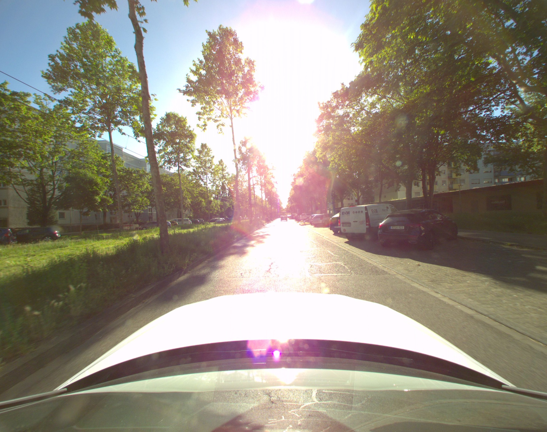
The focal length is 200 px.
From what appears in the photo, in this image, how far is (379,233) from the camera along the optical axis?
8.20 meters

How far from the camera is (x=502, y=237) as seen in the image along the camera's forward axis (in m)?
7.96

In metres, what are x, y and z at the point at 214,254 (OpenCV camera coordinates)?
(-2.45, 1.54, 7.98)

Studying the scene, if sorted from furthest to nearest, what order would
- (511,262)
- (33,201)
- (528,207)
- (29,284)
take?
(33,201)
(528,207)
(511,262)
(29,284)

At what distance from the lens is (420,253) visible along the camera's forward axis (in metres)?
6.99

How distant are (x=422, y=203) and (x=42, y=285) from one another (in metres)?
51.9

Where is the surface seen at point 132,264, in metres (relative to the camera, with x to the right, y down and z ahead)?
(-3.86, 1.31, 5.44)

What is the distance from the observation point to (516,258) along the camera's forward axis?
5519 mm

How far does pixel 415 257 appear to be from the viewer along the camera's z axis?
6.50 meters

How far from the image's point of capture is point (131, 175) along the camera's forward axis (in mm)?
35891

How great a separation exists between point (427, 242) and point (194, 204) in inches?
2419

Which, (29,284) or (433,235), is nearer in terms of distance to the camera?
(29,284)

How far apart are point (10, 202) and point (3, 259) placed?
1404 inches

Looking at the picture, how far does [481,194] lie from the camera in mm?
30215

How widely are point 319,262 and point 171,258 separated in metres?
4.33

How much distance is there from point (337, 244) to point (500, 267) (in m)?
5.79

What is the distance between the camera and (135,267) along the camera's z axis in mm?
5034

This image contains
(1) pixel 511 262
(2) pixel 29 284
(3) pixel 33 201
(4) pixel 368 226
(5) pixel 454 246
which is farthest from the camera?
(3) pixel 33 201

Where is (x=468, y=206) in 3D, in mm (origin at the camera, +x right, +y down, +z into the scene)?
(30123, -1255, 32205)

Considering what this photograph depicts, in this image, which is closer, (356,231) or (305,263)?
(305,263)

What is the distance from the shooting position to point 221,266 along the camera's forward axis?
6.26m

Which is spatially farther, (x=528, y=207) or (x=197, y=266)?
(x=528, y=207)

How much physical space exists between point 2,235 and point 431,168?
1899 inches
